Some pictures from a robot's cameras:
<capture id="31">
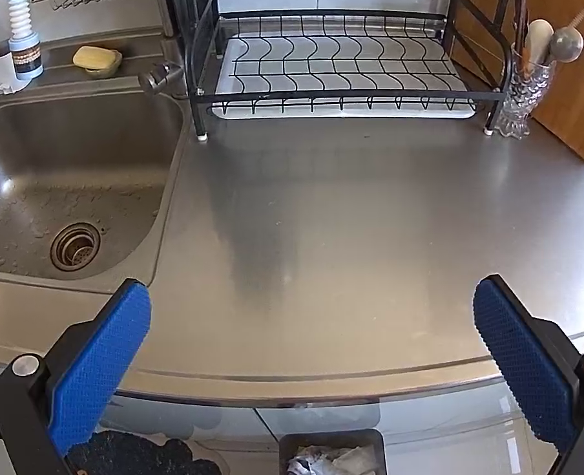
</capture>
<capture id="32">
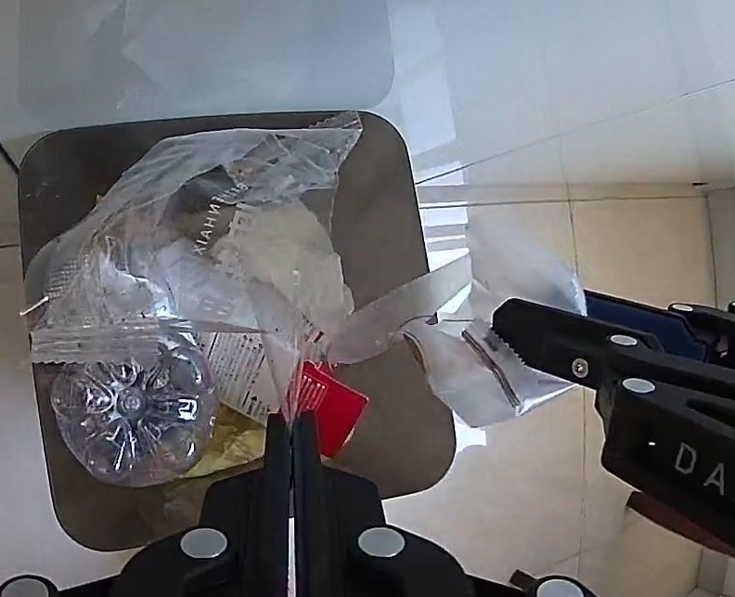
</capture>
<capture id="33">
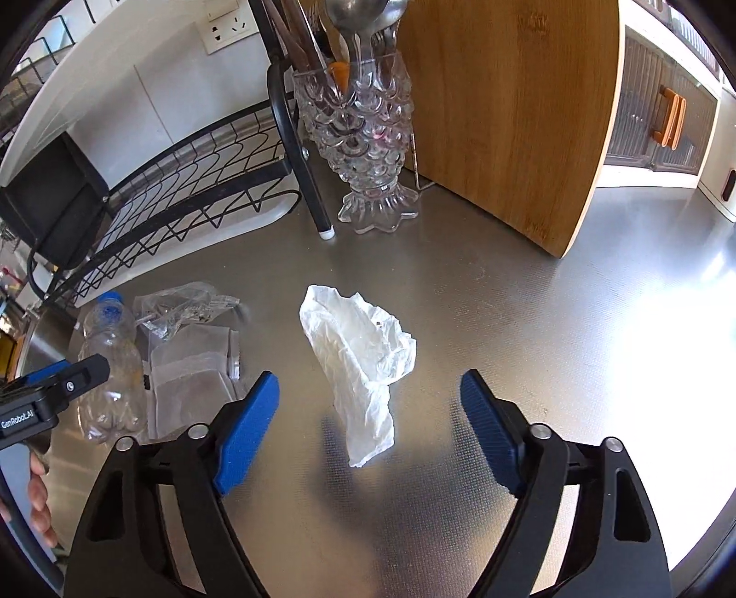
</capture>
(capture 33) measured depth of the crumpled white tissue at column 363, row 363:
131 mm
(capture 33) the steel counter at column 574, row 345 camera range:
136 mm
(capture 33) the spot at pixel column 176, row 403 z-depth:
137 mm
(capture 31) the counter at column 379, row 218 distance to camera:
429 mm
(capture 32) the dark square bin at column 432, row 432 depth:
292 mm
